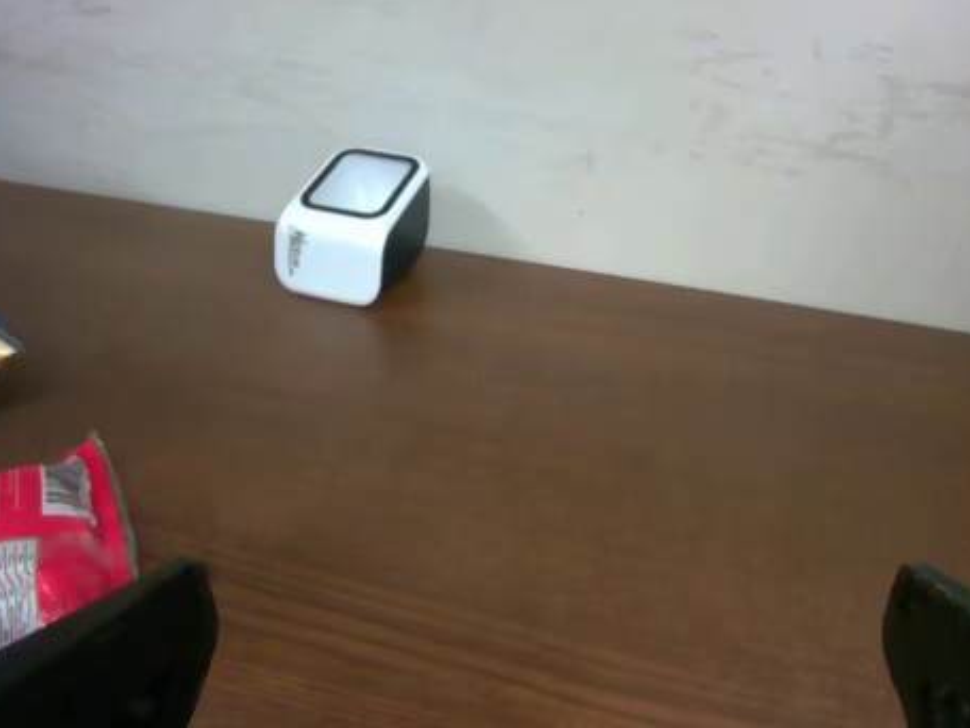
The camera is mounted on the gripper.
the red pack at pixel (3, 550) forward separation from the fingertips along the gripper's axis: 0.121 metres
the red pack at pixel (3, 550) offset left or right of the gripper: left by 0.198 metres
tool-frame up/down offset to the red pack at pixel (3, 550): down by 0.100 metres
